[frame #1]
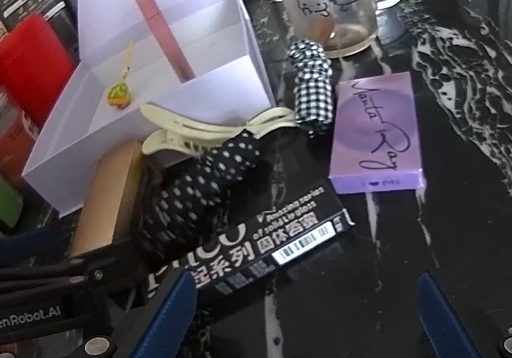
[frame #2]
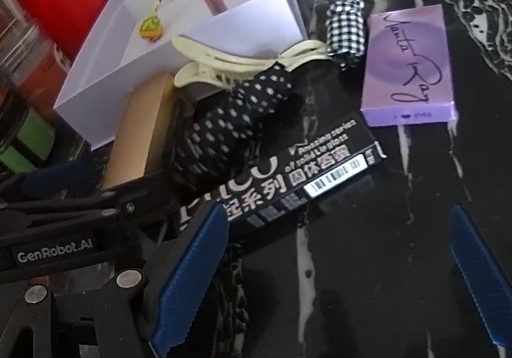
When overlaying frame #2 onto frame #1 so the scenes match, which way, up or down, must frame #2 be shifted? down
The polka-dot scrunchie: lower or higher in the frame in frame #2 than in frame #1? higher
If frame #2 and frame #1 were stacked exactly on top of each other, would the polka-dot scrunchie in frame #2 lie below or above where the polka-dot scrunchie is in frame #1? above
